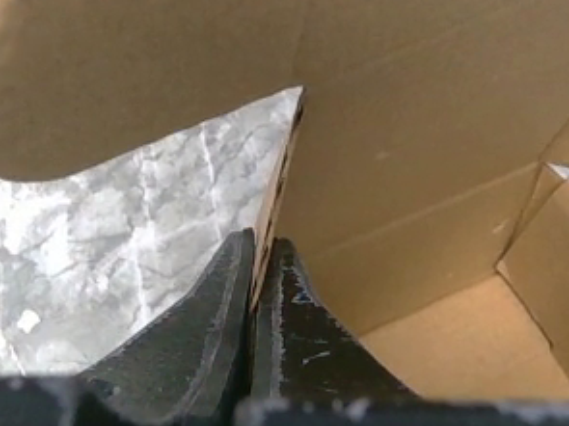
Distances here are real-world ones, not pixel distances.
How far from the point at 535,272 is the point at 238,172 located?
0.356 feet

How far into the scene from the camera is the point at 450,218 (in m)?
0.207

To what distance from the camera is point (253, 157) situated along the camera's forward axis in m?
0.279

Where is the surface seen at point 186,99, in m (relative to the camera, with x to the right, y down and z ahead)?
(-0.014, -0.016, 0.105)

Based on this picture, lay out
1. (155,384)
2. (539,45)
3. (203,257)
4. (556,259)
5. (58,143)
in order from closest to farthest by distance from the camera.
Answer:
(155,384)
(58,143)
(539,45)
(556,259)
(203,257)

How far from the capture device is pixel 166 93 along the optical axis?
0.334ft

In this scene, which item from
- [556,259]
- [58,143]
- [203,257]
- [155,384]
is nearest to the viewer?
[155,384]

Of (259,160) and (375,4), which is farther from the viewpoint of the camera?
(259,160)

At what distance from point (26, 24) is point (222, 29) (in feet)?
0.082

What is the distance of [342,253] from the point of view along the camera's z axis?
0.191m

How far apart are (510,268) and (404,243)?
0.225 ft

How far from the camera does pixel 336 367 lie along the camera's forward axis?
0.279 feet

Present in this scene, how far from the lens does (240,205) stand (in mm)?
271

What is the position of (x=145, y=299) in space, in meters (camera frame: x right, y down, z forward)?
(-0.046, 0.028, 0.253)

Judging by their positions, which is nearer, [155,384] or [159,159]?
[155,384]

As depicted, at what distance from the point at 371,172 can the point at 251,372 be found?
75 mm

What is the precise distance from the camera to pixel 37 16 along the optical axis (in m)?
0.079

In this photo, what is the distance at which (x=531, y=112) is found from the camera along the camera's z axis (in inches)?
6.68

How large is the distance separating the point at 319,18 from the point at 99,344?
0.562 feet

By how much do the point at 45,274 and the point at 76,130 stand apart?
162 mm

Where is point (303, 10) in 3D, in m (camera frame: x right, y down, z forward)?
(0.003, -0.027, 0.099)

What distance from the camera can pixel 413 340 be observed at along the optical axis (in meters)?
0.257

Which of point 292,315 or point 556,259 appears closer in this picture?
point 292,315
